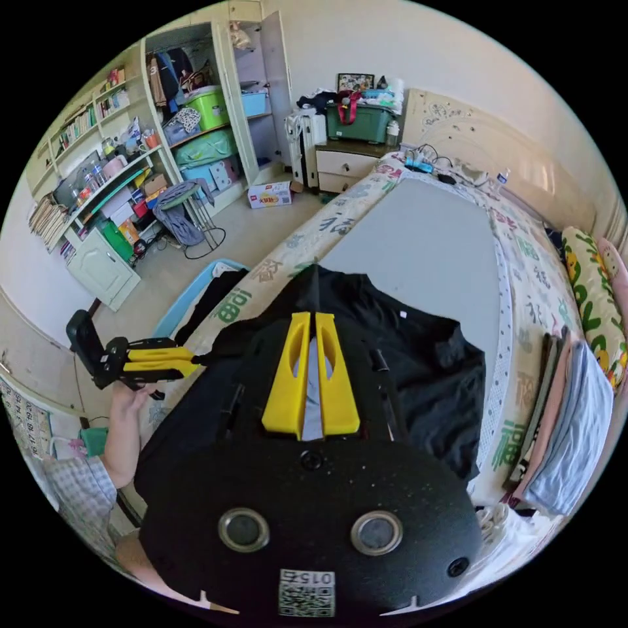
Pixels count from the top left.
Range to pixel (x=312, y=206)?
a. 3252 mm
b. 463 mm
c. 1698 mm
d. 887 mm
c
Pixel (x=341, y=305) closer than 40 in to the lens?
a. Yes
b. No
a
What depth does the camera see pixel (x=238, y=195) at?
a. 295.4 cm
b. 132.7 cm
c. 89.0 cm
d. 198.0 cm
d
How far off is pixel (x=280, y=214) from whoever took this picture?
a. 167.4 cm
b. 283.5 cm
a
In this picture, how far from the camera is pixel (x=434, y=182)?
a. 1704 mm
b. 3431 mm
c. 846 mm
c
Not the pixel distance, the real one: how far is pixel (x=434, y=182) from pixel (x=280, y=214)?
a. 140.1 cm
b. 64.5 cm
a
